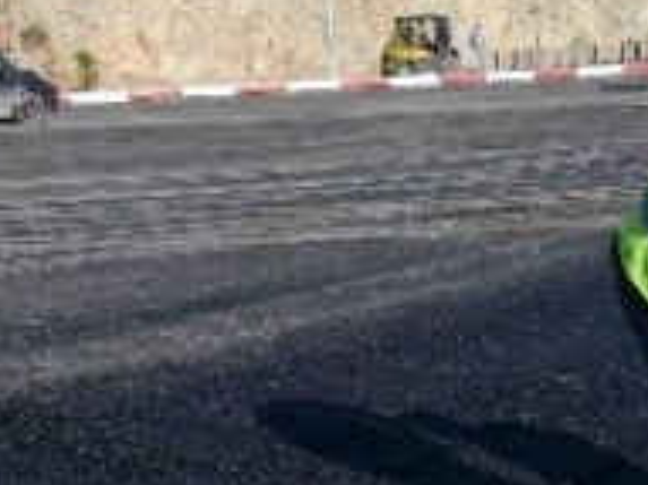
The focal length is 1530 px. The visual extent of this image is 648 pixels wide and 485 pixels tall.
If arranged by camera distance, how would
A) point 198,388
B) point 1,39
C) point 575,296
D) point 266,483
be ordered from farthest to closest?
point 1,39 → point 575,296 → point 198,388 → point 266,483

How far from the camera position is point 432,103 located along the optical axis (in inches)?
1151

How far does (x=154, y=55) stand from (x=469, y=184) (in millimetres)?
28301

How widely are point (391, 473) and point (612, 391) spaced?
1.72m

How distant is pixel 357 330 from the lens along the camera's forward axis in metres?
9.46

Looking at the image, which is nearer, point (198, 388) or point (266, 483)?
point (266, 483)

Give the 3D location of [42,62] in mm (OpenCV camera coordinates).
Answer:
(-7668, -4891, 41285)

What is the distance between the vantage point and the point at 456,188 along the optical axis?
16139 mm

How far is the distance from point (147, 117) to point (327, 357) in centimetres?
1940

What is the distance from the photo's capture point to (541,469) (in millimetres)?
6682

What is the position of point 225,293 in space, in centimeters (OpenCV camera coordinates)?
(-69, 35, 1067)

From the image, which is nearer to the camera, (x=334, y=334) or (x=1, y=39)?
(x=334, y=334)

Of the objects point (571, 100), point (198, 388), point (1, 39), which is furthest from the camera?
point (1, 39)

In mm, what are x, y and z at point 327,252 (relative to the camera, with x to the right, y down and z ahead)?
(24, 76, 12280)

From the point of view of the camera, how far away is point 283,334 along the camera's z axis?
370 inches

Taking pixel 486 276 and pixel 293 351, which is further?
pixel 486 276

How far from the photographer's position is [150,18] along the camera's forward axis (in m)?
44.3

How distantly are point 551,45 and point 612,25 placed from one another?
3852 millimetres

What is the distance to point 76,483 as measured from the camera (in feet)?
21.6

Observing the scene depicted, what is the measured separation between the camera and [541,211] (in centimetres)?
1432

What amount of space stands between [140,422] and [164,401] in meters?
0.39

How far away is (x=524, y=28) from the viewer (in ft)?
175

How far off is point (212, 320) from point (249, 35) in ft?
119
